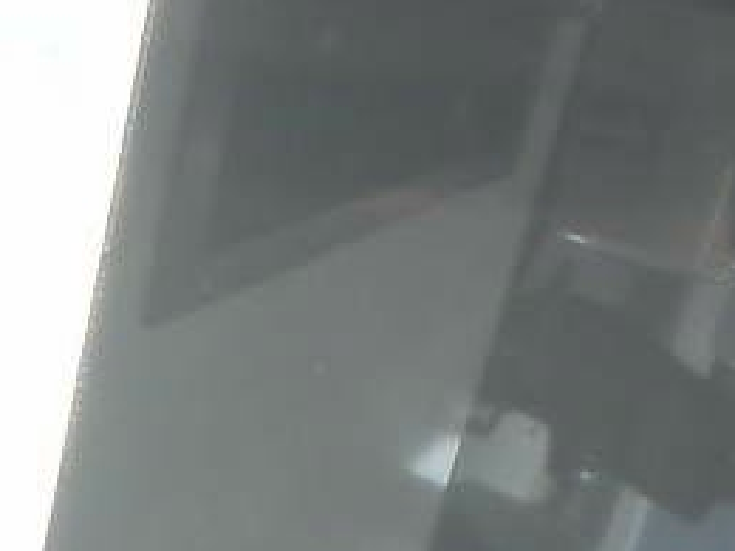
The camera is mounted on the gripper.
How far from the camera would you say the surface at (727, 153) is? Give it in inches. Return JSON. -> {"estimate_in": 10.6}
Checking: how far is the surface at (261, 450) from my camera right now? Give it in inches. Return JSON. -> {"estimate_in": 13.4}
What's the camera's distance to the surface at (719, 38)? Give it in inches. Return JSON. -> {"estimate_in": 10.4}
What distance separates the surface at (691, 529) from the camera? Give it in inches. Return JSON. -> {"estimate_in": 11.8}
